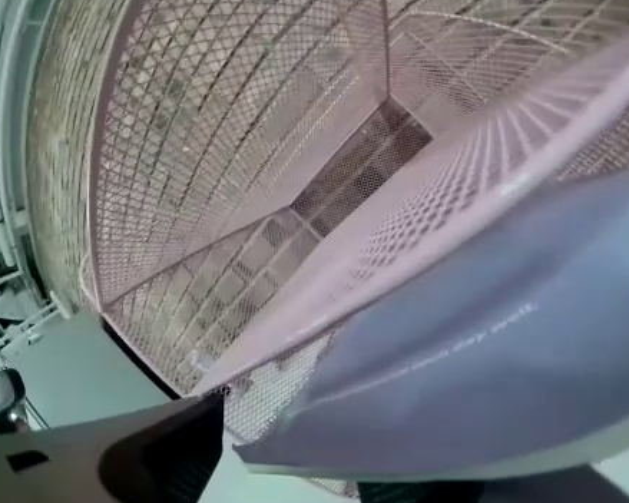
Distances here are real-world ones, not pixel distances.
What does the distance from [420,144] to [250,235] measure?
32.5cm

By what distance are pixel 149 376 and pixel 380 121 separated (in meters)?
1.243

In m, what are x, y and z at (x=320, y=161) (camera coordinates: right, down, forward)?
(0.011, -0.143, 0.341)

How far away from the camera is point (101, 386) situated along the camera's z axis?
53.7cm

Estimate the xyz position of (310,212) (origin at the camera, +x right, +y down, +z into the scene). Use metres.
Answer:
(-0.007, -0.066, 0.373)

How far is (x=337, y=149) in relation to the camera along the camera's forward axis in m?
0.329

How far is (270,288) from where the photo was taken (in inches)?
17.40

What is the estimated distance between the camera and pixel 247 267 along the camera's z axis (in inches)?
17.31

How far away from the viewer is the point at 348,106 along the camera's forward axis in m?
0.297

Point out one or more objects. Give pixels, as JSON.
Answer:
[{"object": "pink mesh shelf", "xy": [293, 138]}, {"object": "pale lavender notebook", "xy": [507, 337]}]

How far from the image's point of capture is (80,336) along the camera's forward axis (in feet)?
1.964

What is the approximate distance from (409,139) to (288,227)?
0.770ft

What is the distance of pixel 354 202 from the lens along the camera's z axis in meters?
0.347

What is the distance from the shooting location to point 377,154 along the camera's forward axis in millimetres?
316
